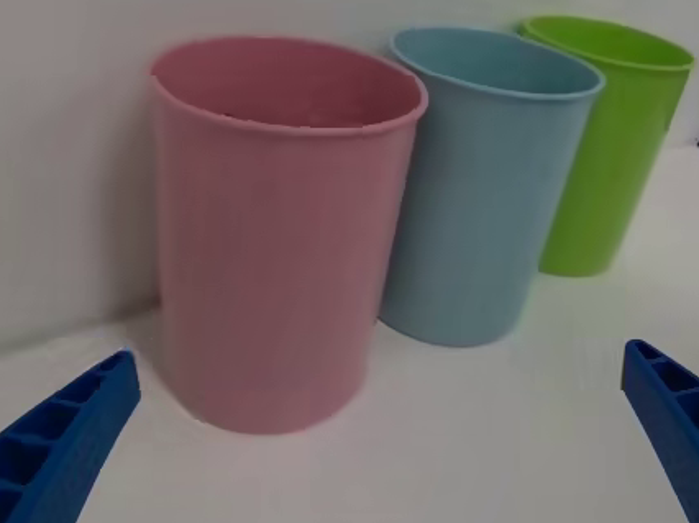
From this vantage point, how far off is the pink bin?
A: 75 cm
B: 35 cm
B
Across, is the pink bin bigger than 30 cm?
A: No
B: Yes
A
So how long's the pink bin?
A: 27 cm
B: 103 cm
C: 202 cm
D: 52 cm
A
